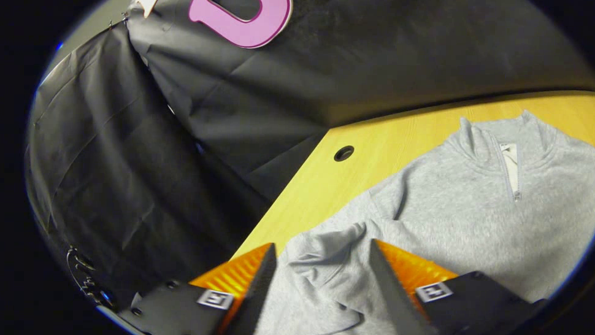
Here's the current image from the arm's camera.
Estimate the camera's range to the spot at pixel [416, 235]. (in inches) 7.1 in
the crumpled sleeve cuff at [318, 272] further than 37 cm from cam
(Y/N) N
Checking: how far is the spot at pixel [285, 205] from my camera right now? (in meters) 0.414 m
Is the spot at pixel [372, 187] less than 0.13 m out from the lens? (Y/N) N
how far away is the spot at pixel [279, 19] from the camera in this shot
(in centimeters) 29.4 cm
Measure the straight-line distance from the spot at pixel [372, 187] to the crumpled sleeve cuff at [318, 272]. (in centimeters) 16.5 cm
